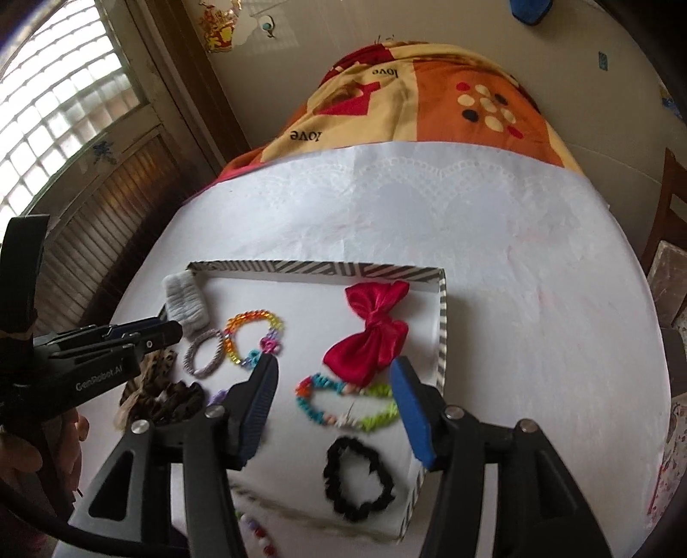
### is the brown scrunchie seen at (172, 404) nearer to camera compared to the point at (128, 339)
No.

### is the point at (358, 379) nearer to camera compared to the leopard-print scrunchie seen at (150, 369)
Yes.

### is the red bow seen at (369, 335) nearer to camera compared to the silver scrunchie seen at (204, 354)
Yes.

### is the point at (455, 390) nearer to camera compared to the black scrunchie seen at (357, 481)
No.

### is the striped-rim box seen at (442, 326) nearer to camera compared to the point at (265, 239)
Yes.

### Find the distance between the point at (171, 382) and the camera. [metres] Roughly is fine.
Approximately 0.24m.

